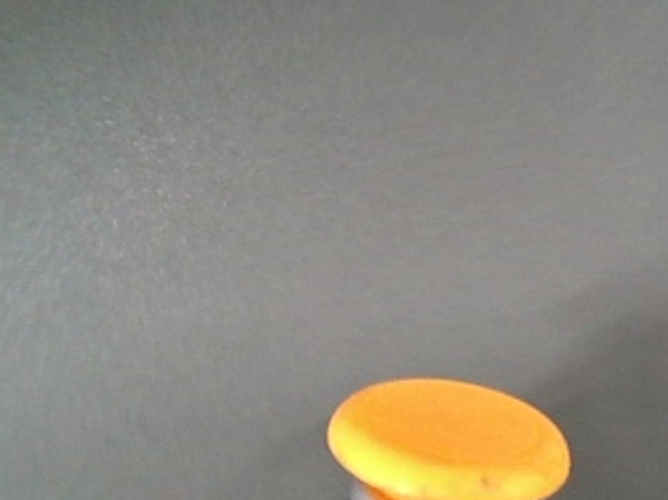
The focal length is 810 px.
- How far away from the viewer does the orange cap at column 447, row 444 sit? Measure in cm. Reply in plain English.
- The scene depth at the orange cap at column 447, row 444 is 12.6 cm.
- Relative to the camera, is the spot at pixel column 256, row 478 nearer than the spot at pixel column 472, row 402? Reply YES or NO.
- NO
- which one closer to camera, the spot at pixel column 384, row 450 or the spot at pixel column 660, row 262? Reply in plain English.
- Measured from the camera, the closer of the spot at pixel column 384, row 450 and the spot at pixel column 660, row 262 is the spot at pixel column 384, row 450.
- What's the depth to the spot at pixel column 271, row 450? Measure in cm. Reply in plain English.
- In camera coordinates, the spot at pixel column 271, row 450 has a depth of 21.8 cm.
